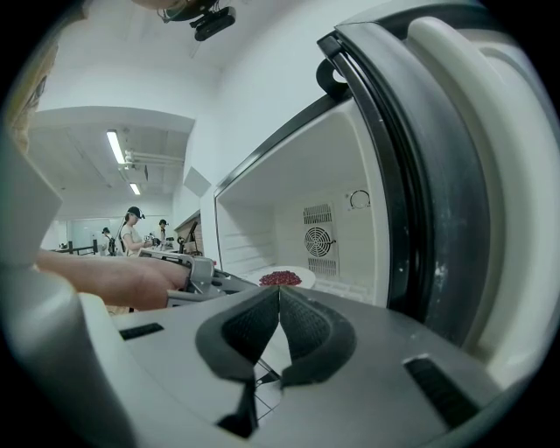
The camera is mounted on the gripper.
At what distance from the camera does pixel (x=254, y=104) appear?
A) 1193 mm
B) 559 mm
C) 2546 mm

B

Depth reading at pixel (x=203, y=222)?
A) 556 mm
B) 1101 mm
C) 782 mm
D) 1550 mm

B

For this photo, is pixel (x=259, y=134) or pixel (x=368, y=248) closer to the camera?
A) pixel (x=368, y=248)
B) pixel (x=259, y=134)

A

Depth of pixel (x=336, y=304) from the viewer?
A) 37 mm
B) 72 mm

B

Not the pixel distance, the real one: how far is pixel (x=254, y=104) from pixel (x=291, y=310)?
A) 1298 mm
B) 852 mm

B

